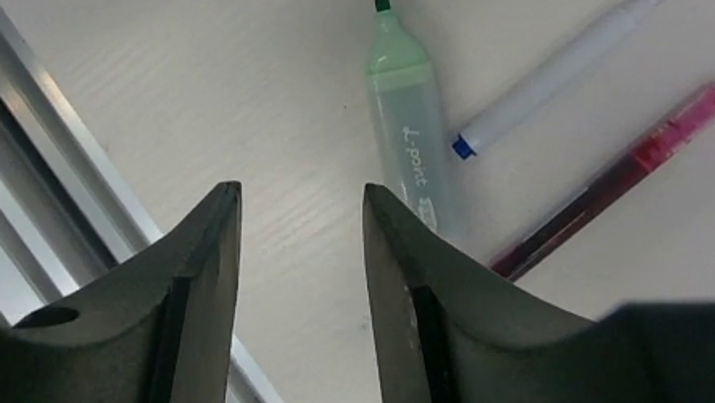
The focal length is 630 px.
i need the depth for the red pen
20.5 cm.

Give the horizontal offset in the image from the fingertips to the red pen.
Right by 13.5 cm.

